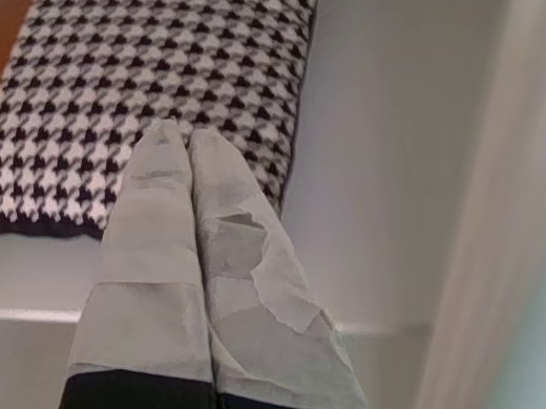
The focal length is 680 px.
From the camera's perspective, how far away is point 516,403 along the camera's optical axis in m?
0.377

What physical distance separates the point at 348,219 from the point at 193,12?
0.208 metres

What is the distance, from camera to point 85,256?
554 mm

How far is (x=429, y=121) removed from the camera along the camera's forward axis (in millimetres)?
614

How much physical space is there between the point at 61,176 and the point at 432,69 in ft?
1.155

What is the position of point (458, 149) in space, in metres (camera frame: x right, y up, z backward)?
(0.146, 0.045, -0.595)

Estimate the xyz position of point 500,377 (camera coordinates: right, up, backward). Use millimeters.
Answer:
(105, -82, -356)

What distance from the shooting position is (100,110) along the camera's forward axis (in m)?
0.492

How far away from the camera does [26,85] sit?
1.676ft

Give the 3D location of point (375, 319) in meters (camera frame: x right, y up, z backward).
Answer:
(0.069, -0.082, -0.511)

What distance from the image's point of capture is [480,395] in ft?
1.224

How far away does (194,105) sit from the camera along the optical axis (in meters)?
0.492

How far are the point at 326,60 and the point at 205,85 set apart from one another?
0.195 meters

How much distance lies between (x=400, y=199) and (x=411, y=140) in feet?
0.205

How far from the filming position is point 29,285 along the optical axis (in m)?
0.545

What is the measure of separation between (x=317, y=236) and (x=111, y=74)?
20.4 cm

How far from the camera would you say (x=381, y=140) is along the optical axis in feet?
1.984
